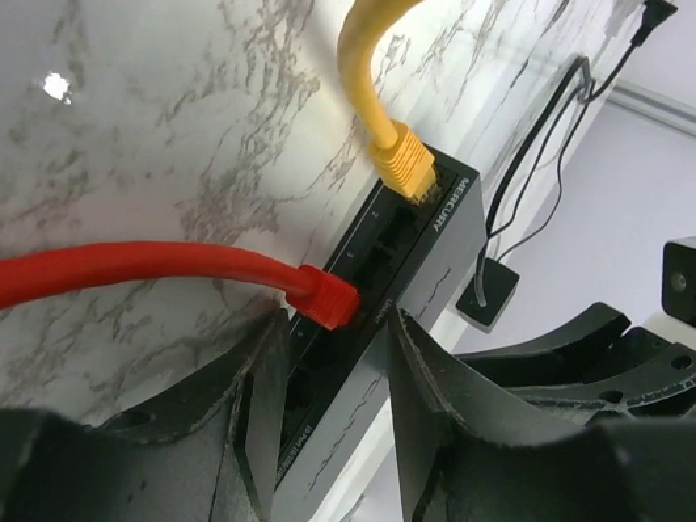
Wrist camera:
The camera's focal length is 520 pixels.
Question: Depth-wise, which is further back, the yellow plug at [405, 164] or point [653, 291]?
Answer: point [653, 291]

Question: Estimate the camera's range to point [224, 234]. Report lengths in centimeters.
Answer: 10.6

Question: Between point [122, 210] and the yellow plug at [405, 164], how far is it? Report lengths in centimeters.
Answer: 7.9

Question: In this picture, how far from the camera is the red plug at [332, 298]? Report lengths in centimeters.
Answer: 13.6

Question: Taking depth into account, what's the distance between the red plug at [332, 298] and point [49, 259]? Report lengths in centimeters.
Answer: 7.7

Question: What depth does the camera see point [49, 259] at? Report lengths in centimeters.
Answer: 6.9

Question: Checking: how far is point [122, 210] from my camera right now? Report lengths in centimeters.
Answer: 7.9

